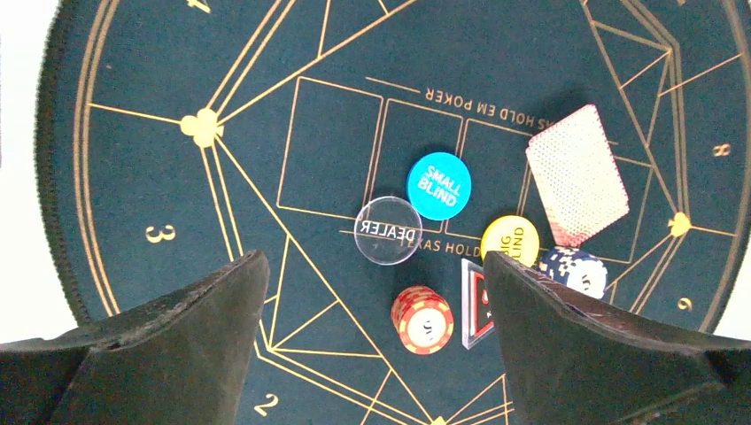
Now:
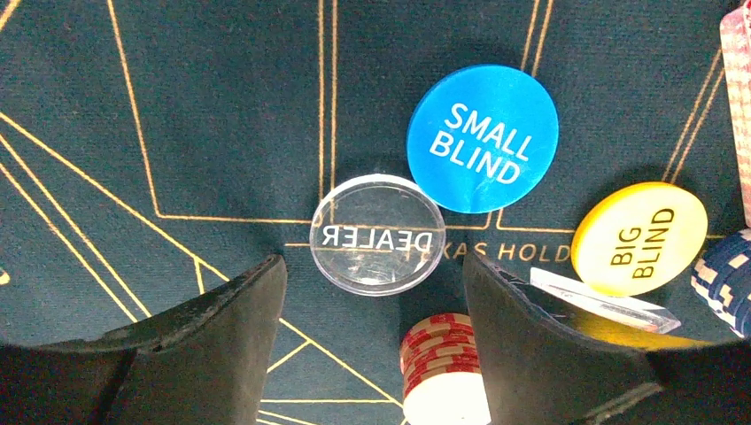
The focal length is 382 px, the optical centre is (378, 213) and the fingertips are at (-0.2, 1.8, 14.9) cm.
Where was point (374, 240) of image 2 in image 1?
[386, 231]
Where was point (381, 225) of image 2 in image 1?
[390, 223]
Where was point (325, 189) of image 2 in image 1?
[366, 201]
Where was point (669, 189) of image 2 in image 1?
[519, 218]
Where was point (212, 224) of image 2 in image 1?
[304, 214]
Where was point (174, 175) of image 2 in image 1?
[293, 185]
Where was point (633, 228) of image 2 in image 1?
[507, 236]
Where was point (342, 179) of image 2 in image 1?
[374, 197]
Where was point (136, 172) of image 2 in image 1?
[275, 180]
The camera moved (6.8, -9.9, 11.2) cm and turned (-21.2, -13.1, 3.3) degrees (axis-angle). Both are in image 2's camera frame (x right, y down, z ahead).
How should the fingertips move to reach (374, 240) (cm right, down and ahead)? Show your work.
In image 1: (386, 231)
Lens distortion: small
Without the rotation = (386, 231) rotated by (21.2, 13.1, -3.3) degrees = (476, 79)
Disparity in y = 79 - 240 = -161 px
Pixels from centre = 79 - 213 = -134 px
Depth = (focal length · move down - pixels from centre · move ahead) / disparity = (382 · (-9.9) - (-134) · 11.2) / (-161) = (-3781.8 - (-1500.8)) / (-161) = -2281 / (-161) = 14.2 cm
Right of the camera = (x - centre x) · depth / focal length = (374 - 378) · 14.2 / 382 = -0.1 cm
Down from the camera = (y - centre y) · depth / focal length = (240 - 213) · 14.2 / 382 = 1.0 cm
From the fingertips = (right, down, depth) - fingertips = (-0.1, 1.0, 14.2) - (-0.2, 1.8, 14.9) = (0.1, -0.8, -0.7) cm
Between the fingers? maybe
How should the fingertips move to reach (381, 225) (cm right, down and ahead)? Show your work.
In image 1: (390, 223)
Lens distortion: small
Without the rotation = (390, 223) rotated by (21.2, 13.1, -3.3) degrees = (481, 70)
Disparity in y = 70 - 225 = -155 px
Pixels from centre = 70 - 213 = -143 px
Depth = (focal length · move down - pixels from centre · move ahead) / disparity = (382 · (-9.9) - (-143) · 11.2) / (-155) = (-3781.8 - (-1601.6)) / (-155) = -2180.2 / (-155) = 14.1 cm
Right of the camera = (x - centre x) · depth / focal length = (381 - 378) · 14.1 / 382 = 0.1 cm
Down from the camera = (y - centre y) · depth / focal length = (225 - 213) · 14.1 / 382 = 0.4 cm
From the fingertips = (right, down, depth) - fingertips = (0.1, 0.4, 14.1) - (-0.2, 1.8, 14.9) = (0.3, -1.4, -0.8) cm
Between the fingers? maybe
